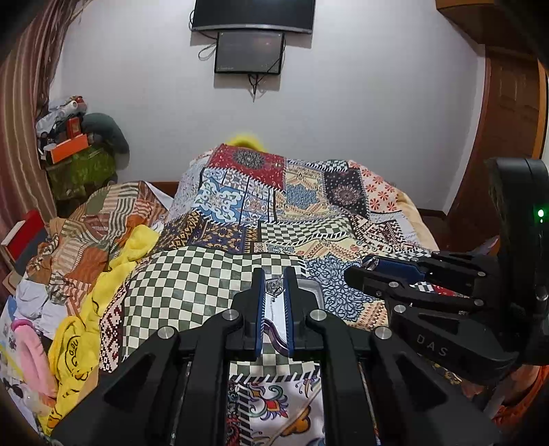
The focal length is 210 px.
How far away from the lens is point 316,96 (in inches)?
46.29

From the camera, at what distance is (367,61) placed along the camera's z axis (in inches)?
39.99

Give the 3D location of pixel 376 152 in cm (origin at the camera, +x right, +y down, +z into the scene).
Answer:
(77.3, -52.3, 142.1)

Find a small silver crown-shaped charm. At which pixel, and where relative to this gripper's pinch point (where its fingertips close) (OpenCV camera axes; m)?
[275,287], offset (0.000, 0.054, 0.140)

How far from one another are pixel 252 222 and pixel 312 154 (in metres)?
1.11

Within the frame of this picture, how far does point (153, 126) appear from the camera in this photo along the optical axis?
1.19 meters

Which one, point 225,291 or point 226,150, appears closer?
point 225,291

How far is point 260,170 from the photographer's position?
0.68 meters

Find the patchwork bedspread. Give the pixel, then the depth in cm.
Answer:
(309, 220), 51.6 cm

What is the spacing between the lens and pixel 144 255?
0.41 meters

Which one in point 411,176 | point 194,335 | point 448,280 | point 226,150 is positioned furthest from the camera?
point 411,176

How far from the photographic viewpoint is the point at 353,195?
0.68 meters

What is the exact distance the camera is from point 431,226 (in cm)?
164.9

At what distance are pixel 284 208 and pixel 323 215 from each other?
112 millimetres

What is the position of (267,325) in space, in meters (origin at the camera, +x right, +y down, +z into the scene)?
(-0.008, 0.118, 0.220)

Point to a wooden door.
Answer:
[504,137]

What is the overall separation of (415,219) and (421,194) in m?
1.44

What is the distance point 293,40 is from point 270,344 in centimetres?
146.0

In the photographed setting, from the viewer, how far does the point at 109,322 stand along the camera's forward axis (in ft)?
0.70
